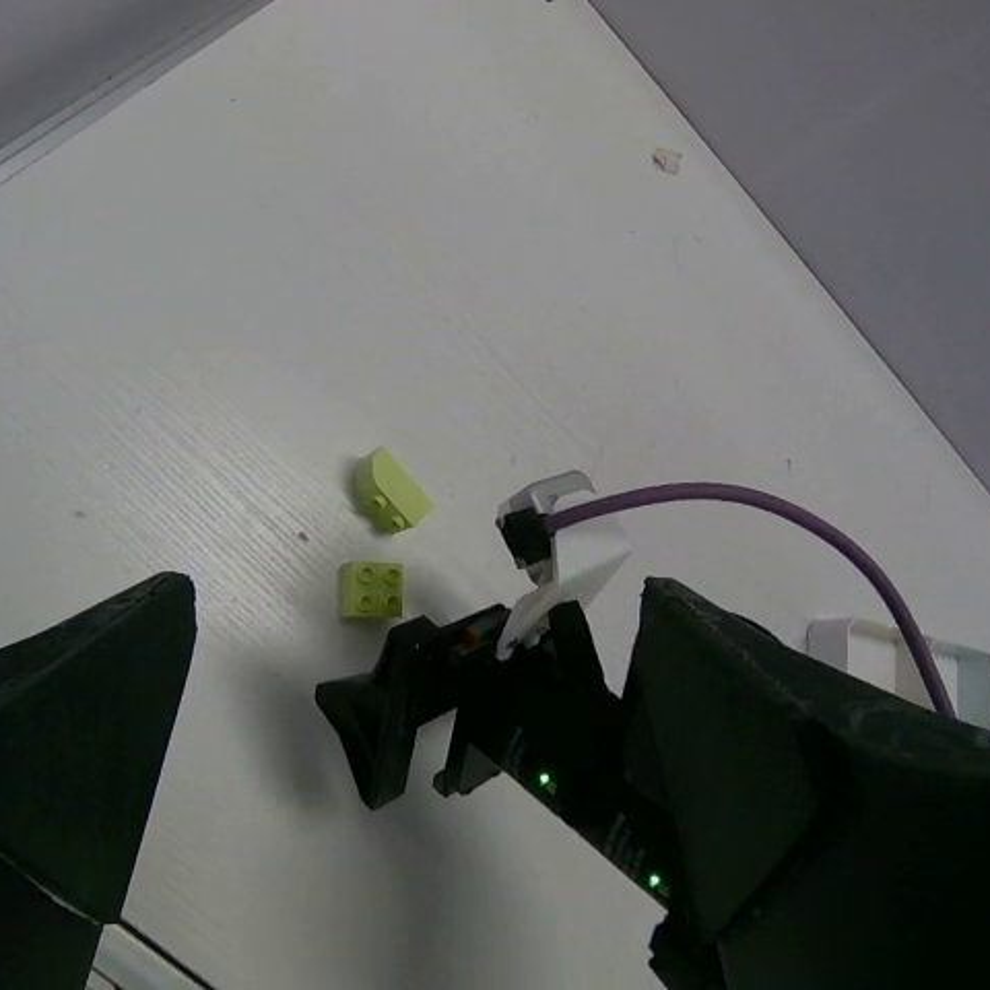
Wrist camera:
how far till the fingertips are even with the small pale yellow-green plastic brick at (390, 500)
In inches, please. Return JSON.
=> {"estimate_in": 8}
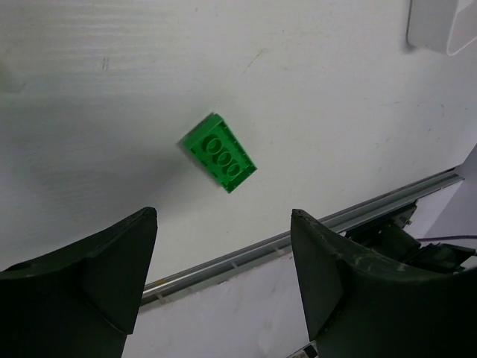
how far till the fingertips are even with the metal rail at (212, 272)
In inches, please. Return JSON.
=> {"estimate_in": 2}
